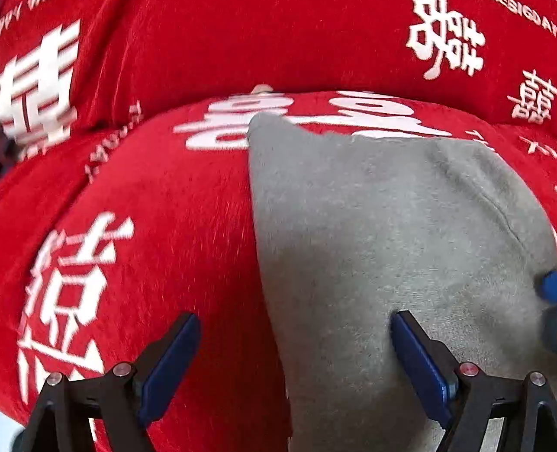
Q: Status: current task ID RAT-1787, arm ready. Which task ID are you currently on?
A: The current task ID is RAT-1787.
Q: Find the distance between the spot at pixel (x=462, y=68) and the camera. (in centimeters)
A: 35.4
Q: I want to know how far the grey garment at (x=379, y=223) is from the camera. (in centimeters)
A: 14.0
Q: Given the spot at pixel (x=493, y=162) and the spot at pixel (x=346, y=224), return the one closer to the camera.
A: spot at pixel (x=346, y=224)
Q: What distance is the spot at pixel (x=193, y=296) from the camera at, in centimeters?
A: 16.6
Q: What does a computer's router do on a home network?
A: A router passes data between the devices on the home network and the internet.
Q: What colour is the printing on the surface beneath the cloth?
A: White
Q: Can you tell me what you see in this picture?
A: A piece of grey fabric lies on a red surface printed with white characters, with dark gripper fingers reaching in from the bottom edge.
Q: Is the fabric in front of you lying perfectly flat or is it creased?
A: It is creased, with a raised fold towards its lower middle.
